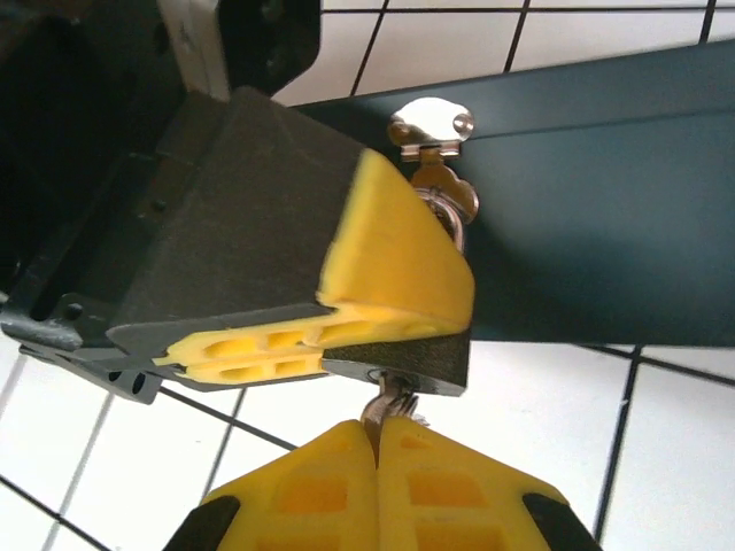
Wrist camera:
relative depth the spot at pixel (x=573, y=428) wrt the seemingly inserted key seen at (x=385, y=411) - 121 mm
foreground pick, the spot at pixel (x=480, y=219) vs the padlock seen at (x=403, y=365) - The padlock seen at (x=403, y=365)
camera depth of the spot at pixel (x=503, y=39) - 287 mm
